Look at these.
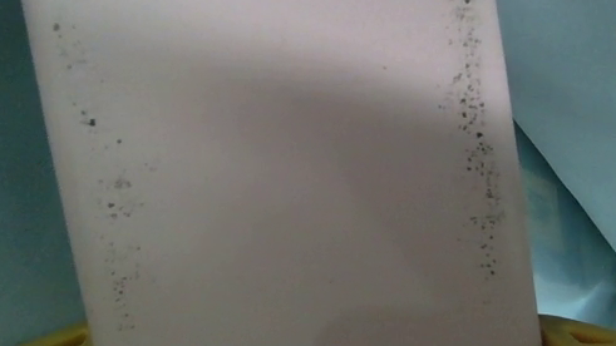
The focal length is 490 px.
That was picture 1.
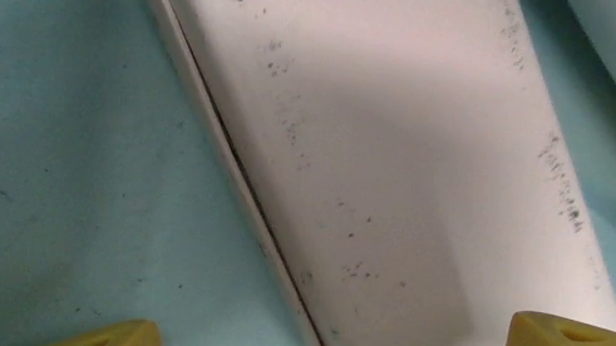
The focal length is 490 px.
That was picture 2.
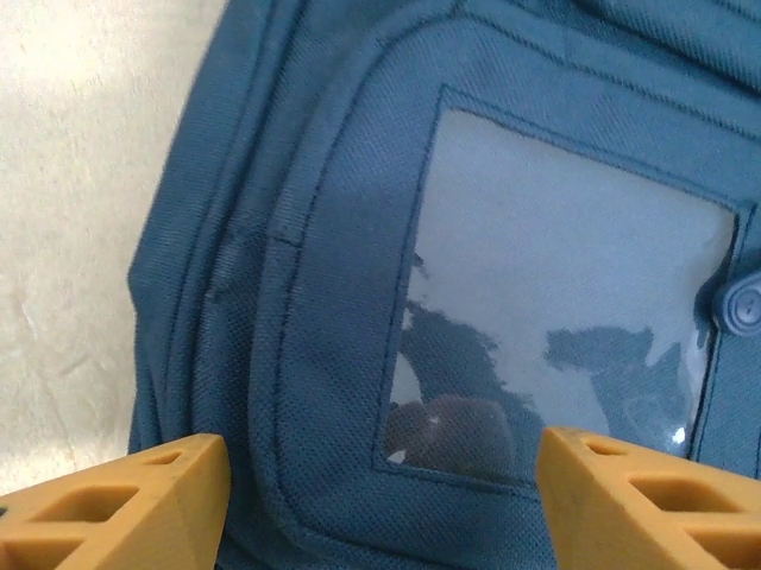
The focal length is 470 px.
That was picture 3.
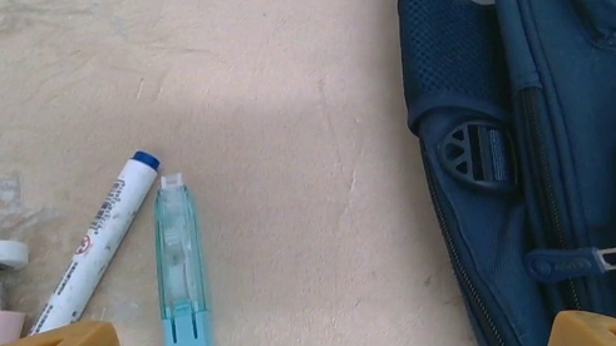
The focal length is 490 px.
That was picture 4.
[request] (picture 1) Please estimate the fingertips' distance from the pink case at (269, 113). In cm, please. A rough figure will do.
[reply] 5
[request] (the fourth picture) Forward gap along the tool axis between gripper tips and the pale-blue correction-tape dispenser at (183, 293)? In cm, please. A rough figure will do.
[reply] 8
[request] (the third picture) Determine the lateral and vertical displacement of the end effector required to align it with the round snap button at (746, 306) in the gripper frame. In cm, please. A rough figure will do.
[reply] right by 11 and up by 0
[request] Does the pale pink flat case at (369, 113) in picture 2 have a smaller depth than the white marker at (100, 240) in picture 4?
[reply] Yes.
